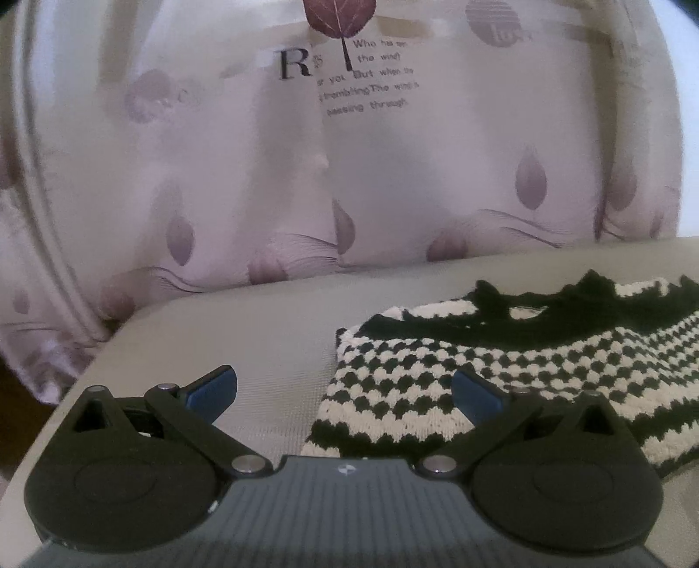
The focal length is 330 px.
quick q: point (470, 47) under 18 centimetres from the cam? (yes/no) No.
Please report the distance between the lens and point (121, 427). 6.1 centimetres.
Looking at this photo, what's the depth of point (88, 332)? 44.2 centimetres.
